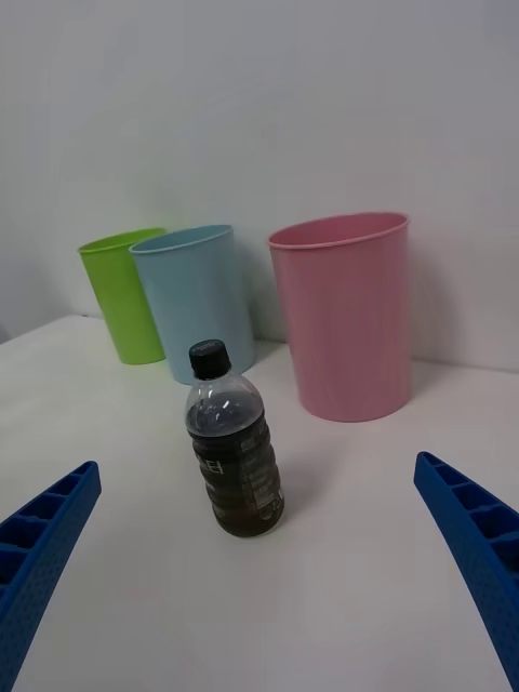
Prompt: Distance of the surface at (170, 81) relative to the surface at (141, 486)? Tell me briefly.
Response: 608 millimeters or so.

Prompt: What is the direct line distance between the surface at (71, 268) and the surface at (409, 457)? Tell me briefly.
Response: Roughly 959 millimeters in a straight line.

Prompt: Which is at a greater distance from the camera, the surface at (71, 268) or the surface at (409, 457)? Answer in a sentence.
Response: The surface at (71, 268) lies farther out.

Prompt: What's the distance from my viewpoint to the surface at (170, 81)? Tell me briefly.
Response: Depth: 666 millimeters.

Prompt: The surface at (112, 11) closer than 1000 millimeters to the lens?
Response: yes

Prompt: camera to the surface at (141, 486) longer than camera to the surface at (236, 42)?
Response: no

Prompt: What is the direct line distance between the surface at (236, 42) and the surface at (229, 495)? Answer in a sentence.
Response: They're about 588 millimeters apart.

